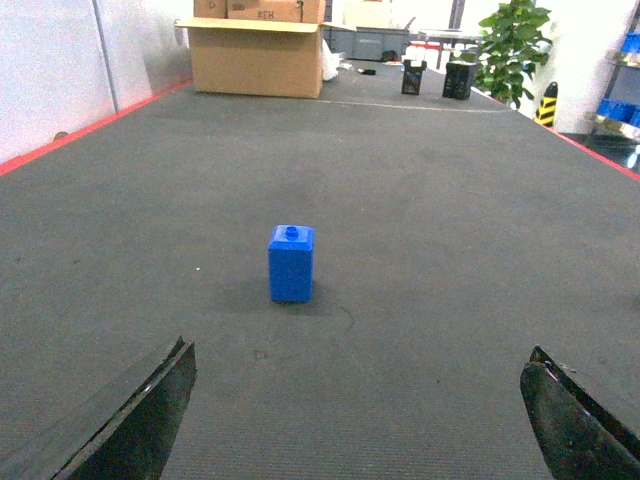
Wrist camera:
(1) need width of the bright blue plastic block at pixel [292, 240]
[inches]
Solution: 1.7 in
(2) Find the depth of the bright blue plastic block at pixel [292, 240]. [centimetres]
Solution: 41.1 cm
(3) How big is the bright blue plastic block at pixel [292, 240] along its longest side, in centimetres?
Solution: 8.1 cm
